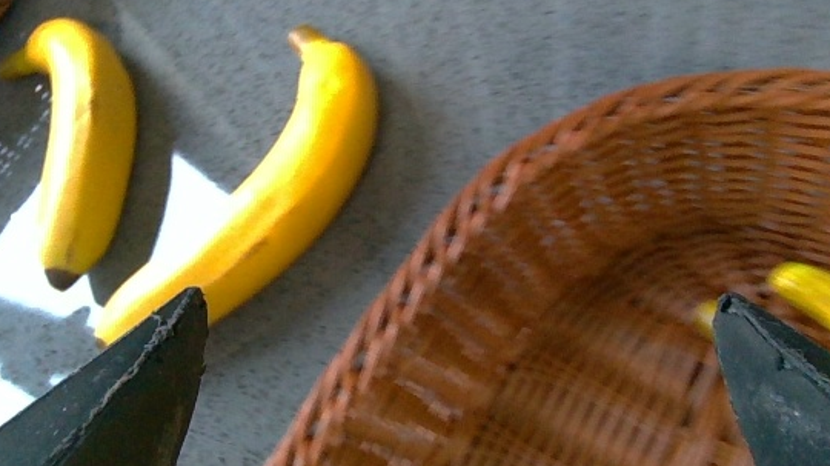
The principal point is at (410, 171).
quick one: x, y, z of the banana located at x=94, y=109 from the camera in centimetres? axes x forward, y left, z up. (30.2, 15.7, 3.1)
